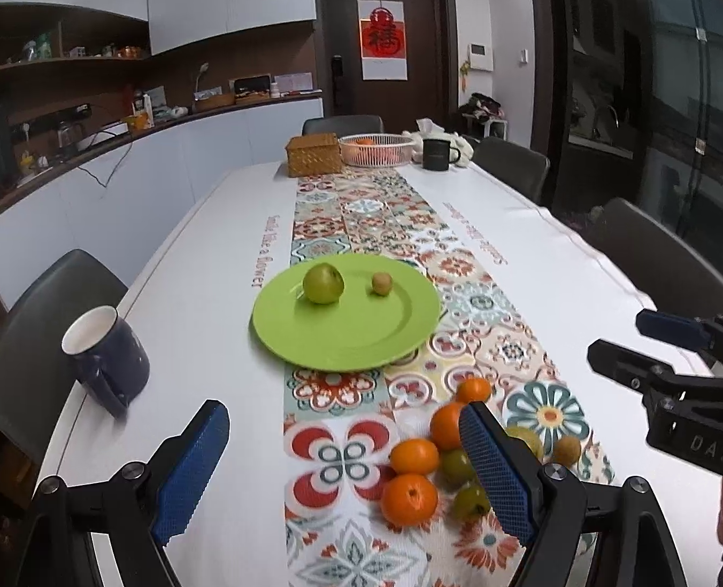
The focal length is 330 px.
what is distance between the surface at (367, 336) and the surface at (301, 282)
Roughly is fine.
Answer:
About 129 millimetres.
From the camera's point of view, is the surface at (309, 261) more than 700 millimetres away? Write 1 for yes and 0 for no.
Answer:
0
Identify the one closer to the camera: the surface at (301, 282) or the surface at (299, 328).
Answer:
The surface at (299, 328).
Where along the depth axis is the surface at (281, 367), counting from the camera? Roughly is fine.
Answer:
About 327 millimetres.
Quick sanity check: the surface at (367, 336) more than 500 millimetres out from the camera? Write 1 for yes and 0 for no.
Answer:
0
Compute the depth of the surface at (568, 101) in camera coordinates. Roughly is fine.
Answer:
About 1432 millimetres.
What's the as-the-crow-flies distance from the surface at (309, 261) to the surface at (281, 367)? Roughly is fine.
Answer:
About 180 millimetres.
